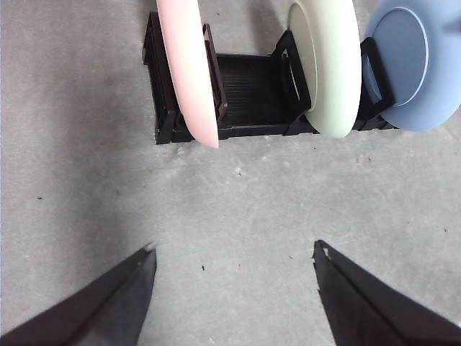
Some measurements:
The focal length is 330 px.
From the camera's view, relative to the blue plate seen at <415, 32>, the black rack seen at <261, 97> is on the left.
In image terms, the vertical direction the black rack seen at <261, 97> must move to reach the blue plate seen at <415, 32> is up.
